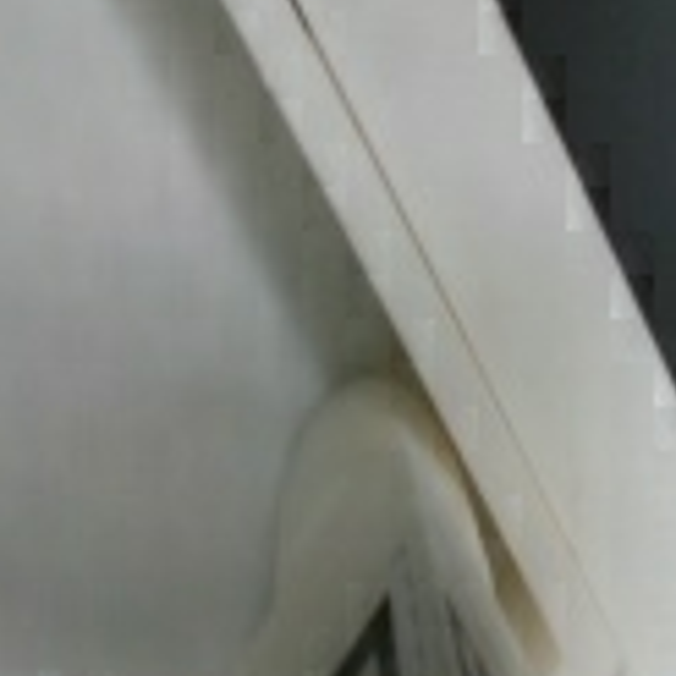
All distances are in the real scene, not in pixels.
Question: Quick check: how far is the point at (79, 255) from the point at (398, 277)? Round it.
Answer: 6 centimetres

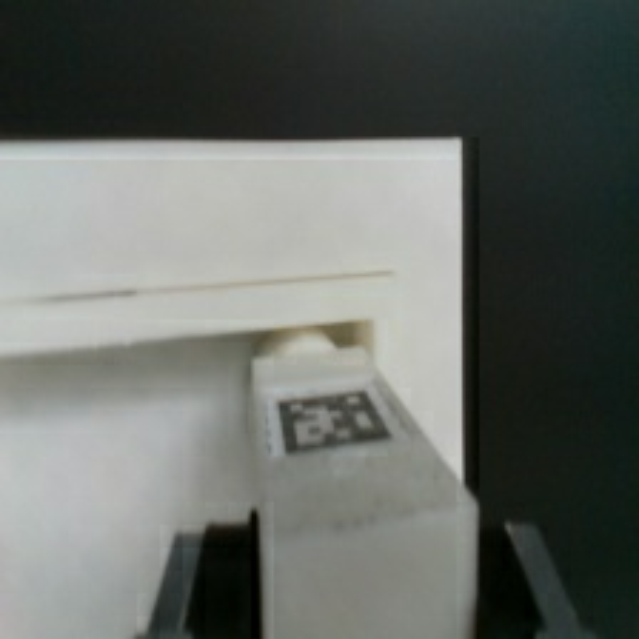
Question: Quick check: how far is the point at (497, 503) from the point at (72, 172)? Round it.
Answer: 15 centimetres

